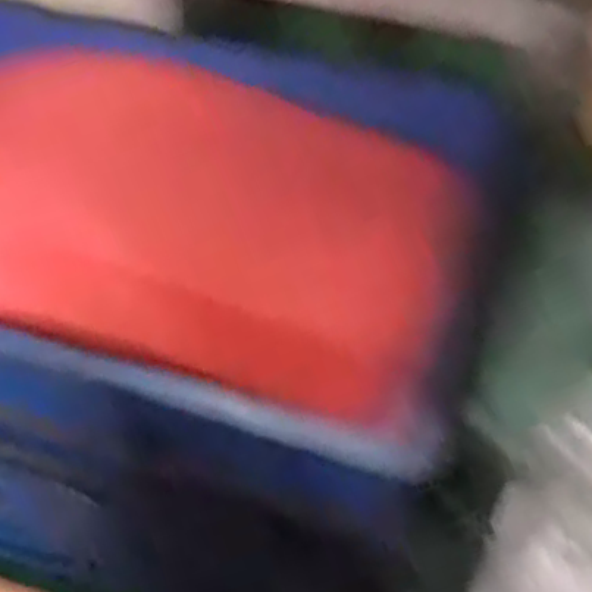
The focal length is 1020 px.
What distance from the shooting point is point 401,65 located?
35.67 inches

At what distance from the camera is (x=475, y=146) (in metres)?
0.915

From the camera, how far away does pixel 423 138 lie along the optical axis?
0.931 meters

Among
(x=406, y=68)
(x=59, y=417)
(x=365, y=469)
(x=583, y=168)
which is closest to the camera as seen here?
(x=583, y=168)

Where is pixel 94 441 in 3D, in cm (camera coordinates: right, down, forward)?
(-16.0, 11.5, 79.0)

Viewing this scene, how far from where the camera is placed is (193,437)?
0.734 metres

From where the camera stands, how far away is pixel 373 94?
0.933 meters

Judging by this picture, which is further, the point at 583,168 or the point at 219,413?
the point at 219,413

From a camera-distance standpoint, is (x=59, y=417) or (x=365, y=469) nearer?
(x=365, y=469)

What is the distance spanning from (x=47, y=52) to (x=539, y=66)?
47.3 cm

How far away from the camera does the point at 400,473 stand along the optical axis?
0.688 m

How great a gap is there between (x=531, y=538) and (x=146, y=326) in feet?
1.562

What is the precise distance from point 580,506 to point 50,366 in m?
0.399

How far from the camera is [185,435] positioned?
0.735 meters

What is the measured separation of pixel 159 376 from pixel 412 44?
1.233 ft

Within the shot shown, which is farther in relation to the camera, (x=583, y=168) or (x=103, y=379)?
(x=103, y=379)

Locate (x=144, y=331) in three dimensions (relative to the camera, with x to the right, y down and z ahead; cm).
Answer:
(-13.1, 3.1, 87.1)

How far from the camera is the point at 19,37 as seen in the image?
101.2cm

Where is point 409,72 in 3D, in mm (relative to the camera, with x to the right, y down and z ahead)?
(95, -191, 908)

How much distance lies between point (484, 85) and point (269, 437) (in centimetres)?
37.0

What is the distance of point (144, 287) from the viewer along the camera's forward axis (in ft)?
2.921

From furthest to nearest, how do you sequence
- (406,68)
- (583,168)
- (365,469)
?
(406,68) > (365,469) > (583,168)

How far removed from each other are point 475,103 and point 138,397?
0.393 metres
